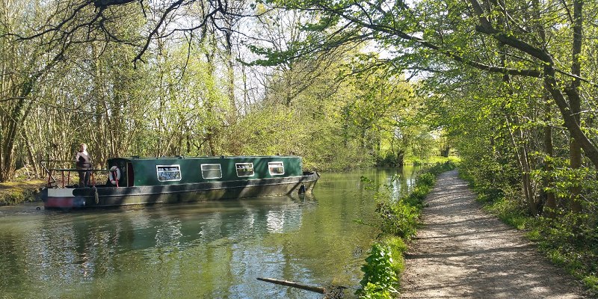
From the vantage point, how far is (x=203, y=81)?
21.4 meters

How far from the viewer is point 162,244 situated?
953 centimetres

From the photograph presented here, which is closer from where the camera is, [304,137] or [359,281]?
[359,281]

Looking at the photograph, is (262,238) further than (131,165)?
No

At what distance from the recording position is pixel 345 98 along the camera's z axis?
22906 millimetres

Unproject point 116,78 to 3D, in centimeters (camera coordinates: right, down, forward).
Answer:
(-761, -294, 1816)

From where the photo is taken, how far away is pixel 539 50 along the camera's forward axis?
5926mm

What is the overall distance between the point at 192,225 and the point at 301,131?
1476cm

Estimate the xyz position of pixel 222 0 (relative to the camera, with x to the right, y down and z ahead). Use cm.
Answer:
(-72, -140, 409)

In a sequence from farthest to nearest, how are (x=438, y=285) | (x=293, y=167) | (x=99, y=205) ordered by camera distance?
1. (x=293, y=167)
2. (x=99, y=205)
3. (x=438, y=285)

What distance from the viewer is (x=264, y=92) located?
26.6 metres

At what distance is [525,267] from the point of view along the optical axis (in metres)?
6.45

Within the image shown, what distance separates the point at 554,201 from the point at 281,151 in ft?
57.2

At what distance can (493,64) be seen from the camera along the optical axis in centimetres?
833

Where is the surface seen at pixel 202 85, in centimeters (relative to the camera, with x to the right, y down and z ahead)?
(-476, -314, 2142)

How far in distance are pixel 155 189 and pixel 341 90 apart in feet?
31.7

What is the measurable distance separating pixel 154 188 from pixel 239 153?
933cm

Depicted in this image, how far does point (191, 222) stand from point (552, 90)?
948cm

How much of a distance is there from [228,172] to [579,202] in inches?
513

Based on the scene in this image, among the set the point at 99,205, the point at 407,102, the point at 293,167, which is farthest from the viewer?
the point at 293,167

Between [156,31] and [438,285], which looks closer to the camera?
[156,31]

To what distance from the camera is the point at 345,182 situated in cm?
2556

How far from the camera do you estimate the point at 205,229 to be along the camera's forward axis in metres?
11.1
